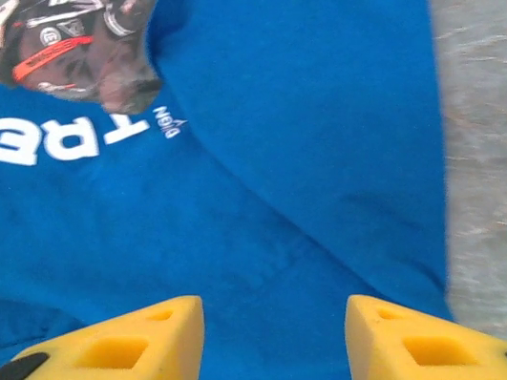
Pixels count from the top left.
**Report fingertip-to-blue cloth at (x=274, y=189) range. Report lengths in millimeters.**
123 millimeters

